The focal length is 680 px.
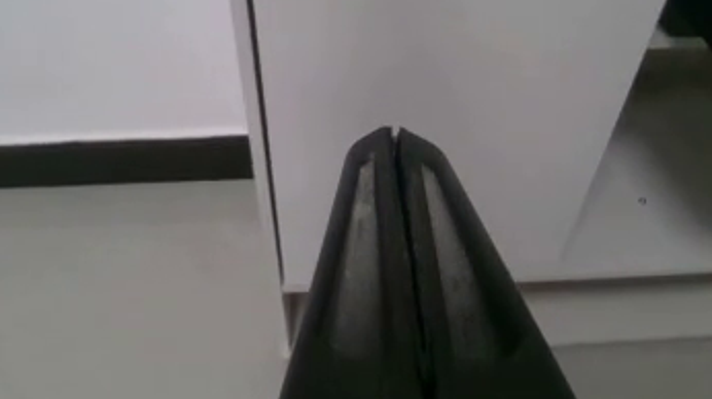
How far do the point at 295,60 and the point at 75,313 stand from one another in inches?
14.25

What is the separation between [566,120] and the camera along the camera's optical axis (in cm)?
35.4

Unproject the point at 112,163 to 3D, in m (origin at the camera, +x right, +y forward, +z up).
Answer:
(-0.226, 0.609, 0.033)

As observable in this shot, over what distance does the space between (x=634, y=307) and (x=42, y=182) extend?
542 mm

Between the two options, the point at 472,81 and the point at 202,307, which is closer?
the point at 472,81

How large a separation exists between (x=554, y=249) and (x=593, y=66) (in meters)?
0.15

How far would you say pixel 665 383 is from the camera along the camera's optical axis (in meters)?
0.55

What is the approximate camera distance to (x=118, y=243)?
0.60 m

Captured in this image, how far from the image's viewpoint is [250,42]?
0.30 m

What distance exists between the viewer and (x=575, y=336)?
0.56 meters

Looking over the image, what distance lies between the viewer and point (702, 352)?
0.57 metres

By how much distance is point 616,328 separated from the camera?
22.29 inches

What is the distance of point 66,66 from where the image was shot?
54.2cm

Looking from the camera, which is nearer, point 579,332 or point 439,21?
point 439,21

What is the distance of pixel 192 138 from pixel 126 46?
104 millimetres

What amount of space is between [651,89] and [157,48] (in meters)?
0.41

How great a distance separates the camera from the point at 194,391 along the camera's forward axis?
52.3cm

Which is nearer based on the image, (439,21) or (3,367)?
(439,21)

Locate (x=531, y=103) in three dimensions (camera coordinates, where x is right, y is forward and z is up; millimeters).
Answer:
(89, 343, 49)

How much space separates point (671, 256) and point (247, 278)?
33.5 cm

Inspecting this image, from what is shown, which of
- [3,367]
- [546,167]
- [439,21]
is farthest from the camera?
[3,367]

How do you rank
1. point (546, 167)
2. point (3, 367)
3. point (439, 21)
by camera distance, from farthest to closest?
1. point (3, 367)
2. point (546, 167)
3. point (439, 21)

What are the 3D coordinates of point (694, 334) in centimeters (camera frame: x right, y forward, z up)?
(28.4, 57.0, -11.3)
